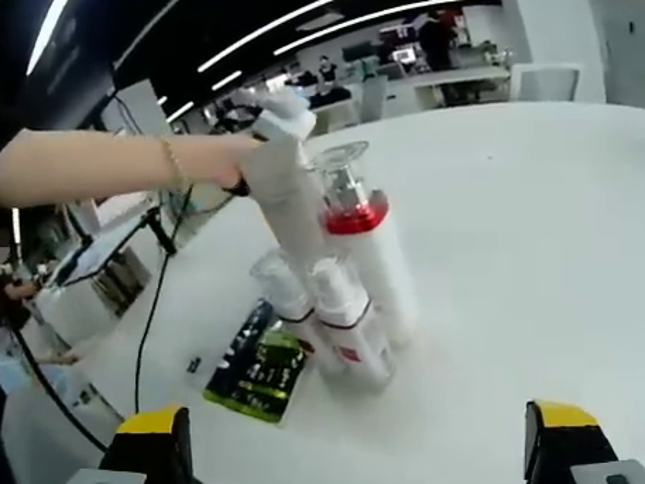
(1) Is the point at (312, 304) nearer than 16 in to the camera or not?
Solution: Yep
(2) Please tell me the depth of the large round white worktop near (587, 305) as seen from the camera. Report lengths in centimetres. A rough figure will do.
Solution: 18 cm
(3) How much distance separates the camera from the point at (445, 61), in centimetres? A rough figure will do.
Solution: 304 cm
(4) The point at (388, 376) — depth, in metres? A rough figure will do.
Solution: 0.21 m
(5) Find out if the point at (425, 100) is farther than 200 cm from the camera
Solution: Yep
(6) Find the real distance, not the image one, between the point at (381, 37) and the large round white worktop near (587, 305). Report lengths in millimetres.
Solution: 5387 mm
